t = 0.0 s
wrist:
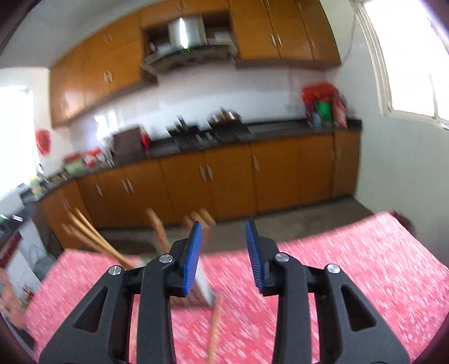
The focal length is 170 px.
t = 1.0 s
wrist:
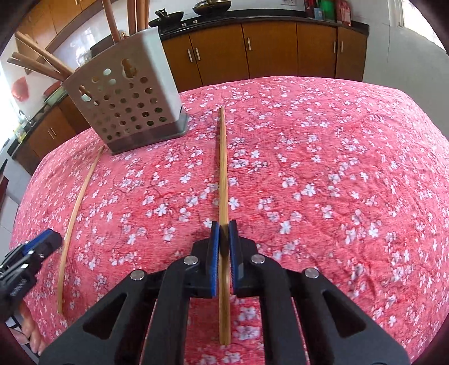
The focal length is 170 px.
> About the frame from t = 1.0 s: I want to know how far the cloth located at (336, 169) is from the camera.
Looks like 14 cm.
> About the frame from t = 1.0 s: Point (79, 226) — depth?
The camera is 15 cm from point (79, 226).
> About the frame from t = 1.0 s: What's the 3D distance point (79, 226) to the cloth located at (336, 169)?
The distance is about 30 cm.
